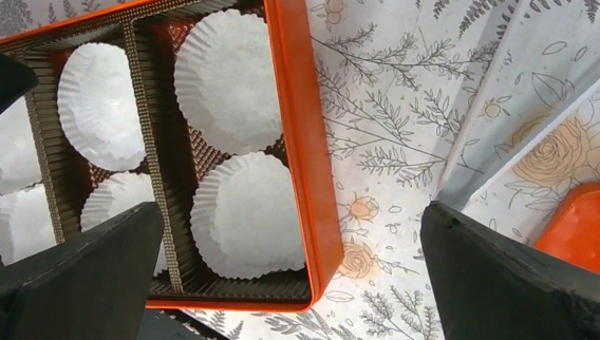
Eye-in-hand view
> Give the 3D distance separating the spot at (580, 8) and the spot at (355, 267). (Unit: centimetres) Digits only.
20.7
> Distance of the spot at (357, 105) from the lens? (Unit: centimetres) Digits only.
29.6
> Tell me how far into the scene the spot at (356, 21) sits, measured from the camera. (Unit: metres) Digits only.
0.284
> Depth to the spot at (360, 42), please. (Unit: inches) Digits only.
11.3
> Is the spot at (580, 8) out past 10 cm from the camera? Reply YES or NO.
YES
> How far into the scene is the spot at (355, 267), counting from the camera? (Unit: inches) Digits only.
12.7
